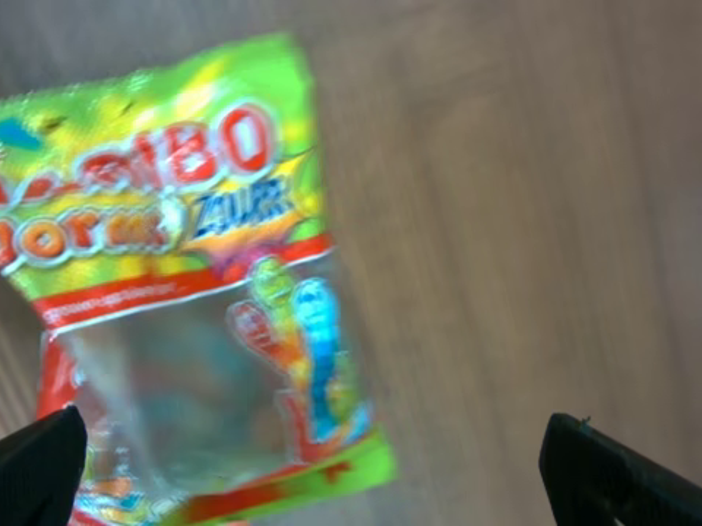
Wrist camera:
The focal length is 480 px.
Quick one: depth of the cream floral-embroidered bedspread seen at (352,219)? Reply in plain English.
I can't find the cream floral-embroidered bedspread in this picture.
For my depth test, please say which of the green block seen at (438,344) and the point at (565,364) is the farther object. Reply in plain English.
I don't see a green block.
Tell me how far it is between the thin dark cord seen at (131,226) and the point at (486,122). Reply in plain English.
I can't tell, because I don't see any thin dark cord.
